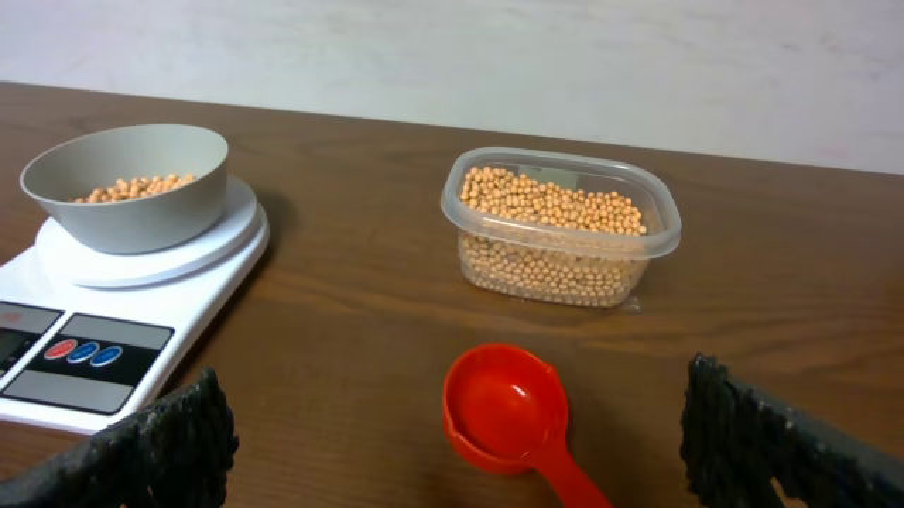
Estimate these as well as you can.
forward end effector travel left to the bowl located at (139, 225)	186 millimeters.
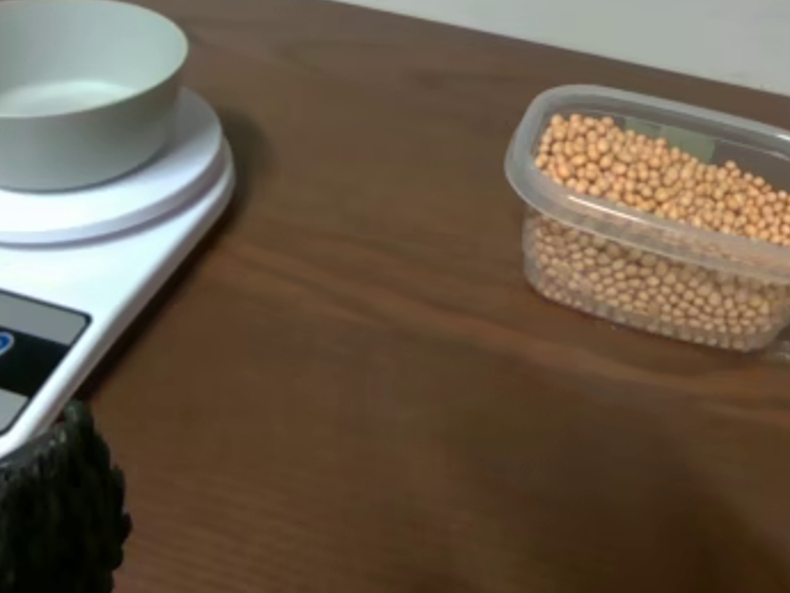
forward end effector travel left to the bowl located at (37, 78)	298 millimeters.
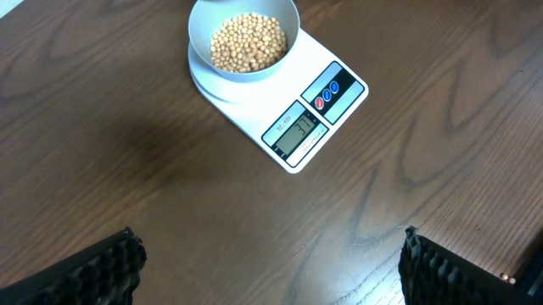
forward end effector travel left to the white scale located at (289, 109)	259 millimeters.
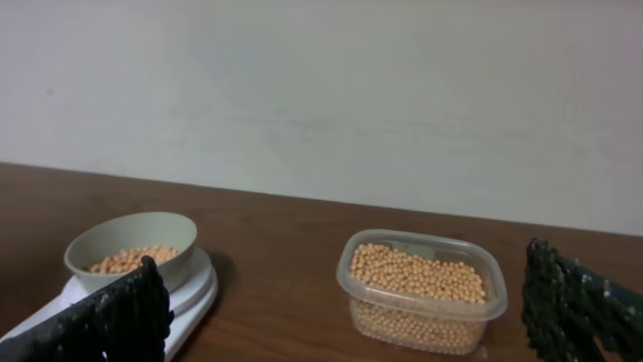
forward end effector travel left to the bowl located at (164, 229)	275 millimeters.
